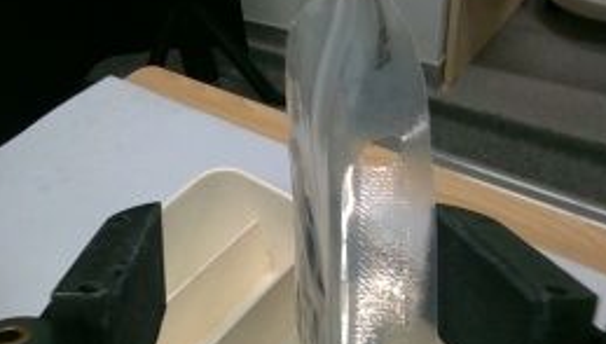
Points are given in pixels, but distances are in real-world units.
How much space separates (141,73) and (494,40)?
4.480 feet

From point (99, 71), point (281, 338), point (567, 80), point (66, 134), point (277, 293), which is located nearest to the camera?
point (277, 293)

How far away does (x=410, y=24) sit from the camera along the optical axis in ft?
4.995

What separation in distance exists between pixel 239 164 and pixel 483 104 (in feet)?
3.829

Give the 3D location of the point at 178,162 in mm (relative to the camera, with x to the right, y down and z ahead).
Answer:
(-128, -10, 515)

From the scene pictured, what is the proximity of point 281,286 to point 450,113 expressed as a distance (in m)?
1.269

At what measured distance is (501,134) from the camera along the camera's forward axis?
1.405 metres

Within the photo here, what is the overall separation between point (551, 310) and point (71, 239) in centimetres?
45.5

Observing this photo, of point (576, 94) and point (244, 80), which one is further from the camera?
point (244, 80)

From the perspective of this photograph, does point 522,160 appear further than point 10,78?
No

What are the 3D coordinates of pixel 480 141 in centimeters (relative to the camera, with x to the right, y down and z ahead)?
(46.2, -7.7, 139.6)

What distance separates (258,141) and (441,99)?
1123 millimetres

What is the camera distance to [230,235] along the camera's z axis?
391 millimetres

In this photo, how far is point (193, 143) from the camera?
1.750 feet

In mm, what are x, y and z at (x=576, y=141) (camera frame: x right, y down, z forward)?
(680, -73, 1351)

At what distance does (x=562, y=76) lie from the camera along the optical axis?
5.095 feet

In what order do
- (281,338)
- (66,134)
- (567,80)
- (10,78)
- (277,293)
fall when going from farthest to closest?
(567,80) → (10,78) → (66,134) → (281,338) → (277,293)

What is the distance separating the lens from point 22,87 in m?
1.473

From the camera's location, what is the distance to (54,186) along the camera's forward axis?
0.510 metres

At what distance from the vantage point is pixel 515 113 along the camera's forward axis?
4.789 feet

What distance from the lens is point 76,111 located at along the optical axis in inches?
24.01

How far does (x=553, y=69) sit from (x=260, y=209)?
1.475 meters

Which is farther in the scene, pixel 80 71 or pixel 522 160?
pixel 80 71
